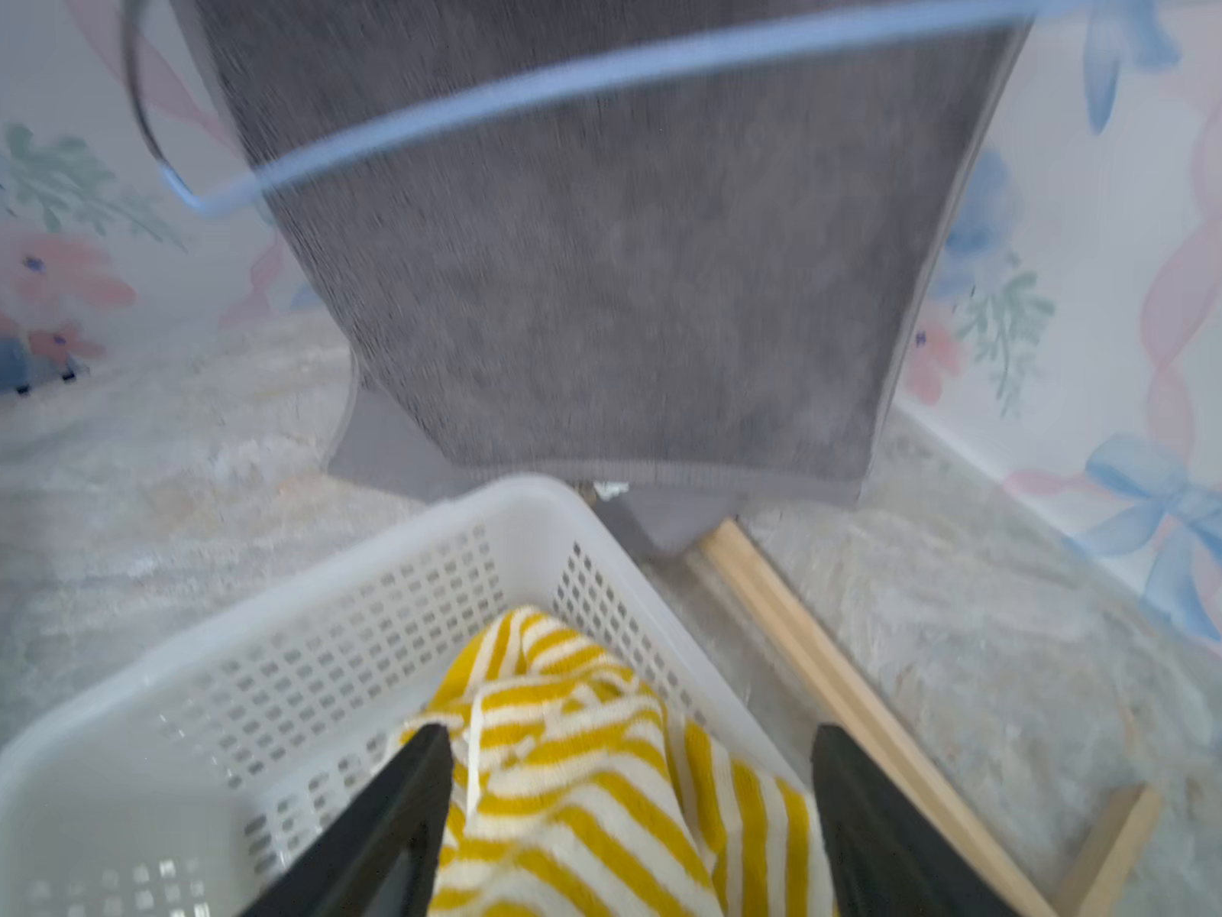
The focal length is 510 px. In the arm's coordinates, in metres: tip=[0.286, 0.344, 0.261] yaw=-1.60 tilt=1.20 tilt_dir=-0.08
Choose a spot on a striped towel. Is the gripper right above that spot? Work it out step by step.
Striped towel: pixel (570, 763)
Going straight down, the gripper lands at: (593, 845)
Gap right in the picture ≈ -0.011 m
Gap up in the picture ≈ 0.026 m
Picture right, in the arm's axes = (cos(yaw), sin(yaw)) = (cos(-1.60), sin(-1.60)) = (-0.029, -1.000)
Picture up, in the arm's axes = (-sin(yaw), cos(yaw)) = (1.000, -0.029)
Move = gap right × picture right + gap up × picture up = -0.011 × (-0.029, -1.000) + 0.026 × (1.000, -0.029) = (0.026, 0.010) m
New position = tip + move = (0.286, 0.344) + (0.026, 0.010) = (0.312, 0.354) m
Length of the move = √(0.026² + 0.010²) = 0.028 m
Lined up (within 0.02 m)? 0.028 ≥ 0.02, so no
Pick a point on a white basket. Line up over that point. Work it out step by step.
White basket: pixel (316, 602)
Going straight down, the gripper lands at: (593, 845)
Gap right in the picture ≈ -0.139 m
Gap up in the picture ≈ 0.090 m
Picture right, in the arm's axes = (cos(yaw), sin(yaw)) = (cos(-1.60), sin(-1.60)) = (-0.029, -1.000)
Picture up, in the arm's axes = (-sin(yaw), cos(yaw)) = (1.000, -0.029)
Move = gap right × picture right + gap up × picture up = -0.139 × (-0.029, -1.000) + 0.090 × (1.000, -0.029) = (0.094, 0.136) m
New position = tip + move = (0.286, 0.344) + (0.094, 0.136) = (0.380, 0.480) m
Length of the move = √(0.094² + 0.136²) = 0.165 m
Lined up before the move (within 0.02 m)? 0.165 ≥ 0.02, so no
